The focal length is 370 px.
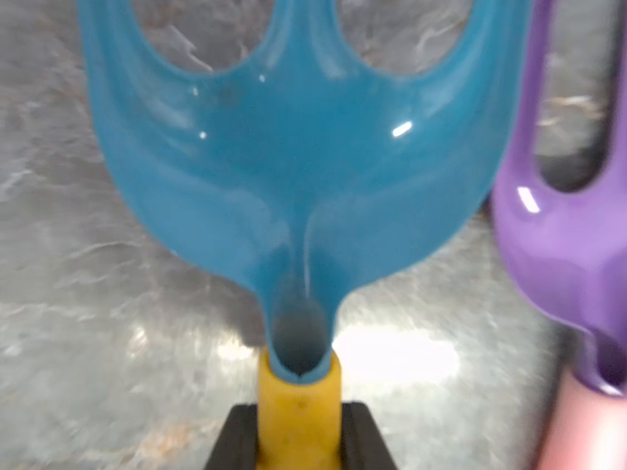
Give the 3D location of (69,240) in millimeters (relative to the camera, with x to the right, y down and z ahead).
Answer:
(-63, 1, 93)

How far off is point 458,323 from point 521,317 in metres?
0.019

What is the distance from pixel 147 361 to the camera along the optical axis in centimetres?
10.9

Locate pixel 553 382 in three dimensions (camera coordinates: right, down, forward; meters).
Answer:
(0.076, 0.044, 0.129)

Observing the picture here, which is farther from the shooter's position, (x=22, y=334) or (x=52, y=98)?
(x=22, y=334)

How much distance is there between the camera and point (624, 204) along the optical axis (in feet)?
0.333

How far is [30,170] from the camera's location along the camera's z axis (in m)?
0.086

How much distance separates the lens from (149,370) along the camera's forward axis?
110 millimetres

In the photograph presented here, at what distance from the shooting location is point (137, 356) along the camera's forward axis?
0.353ft

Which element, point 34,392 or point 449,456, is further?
point 449,456

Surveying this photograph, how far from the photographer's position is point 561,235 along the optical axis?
0.101m

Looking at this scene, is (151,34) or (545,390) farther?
(545,390)

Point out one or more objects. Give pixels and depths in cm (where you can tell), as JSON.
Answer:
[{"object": "purple rake", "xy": [618, 206], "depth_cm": 10.1}, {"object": "blue rake", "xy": [293, 143]}]

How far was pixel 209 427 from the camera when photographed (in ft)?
0.393

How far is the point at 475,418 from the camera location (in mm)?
131

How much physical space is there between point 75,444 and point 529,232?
0.144 m

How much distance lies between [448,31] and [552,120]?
0.035 meters

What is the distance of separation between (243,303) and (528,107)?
8.5 centimetres
